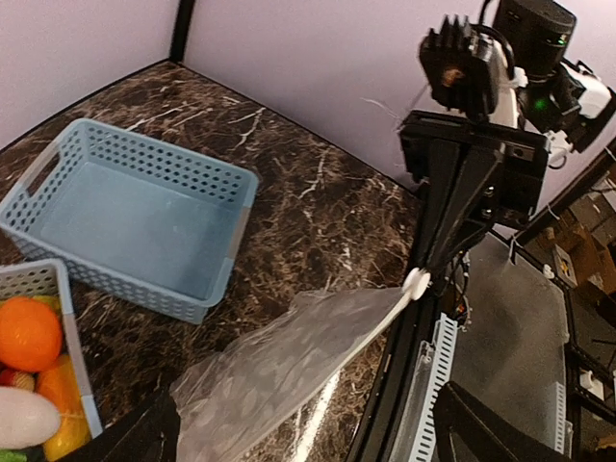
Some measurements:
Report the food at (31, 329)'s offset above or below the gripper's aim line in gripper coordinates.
7.6 centimetres down

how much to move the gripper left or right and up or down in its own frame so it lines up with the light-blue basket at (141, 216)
22.9 centimetres left, 6.7 centimetres down

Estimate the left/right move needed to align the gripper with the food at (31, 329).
23.6 centimetres left

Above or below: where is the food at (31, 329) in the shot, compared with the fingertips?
above

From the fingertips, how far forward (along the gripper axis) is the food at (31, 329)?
~9.5 centimetres

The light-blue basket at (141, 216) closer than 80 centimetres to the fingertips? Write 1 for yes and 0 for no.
1

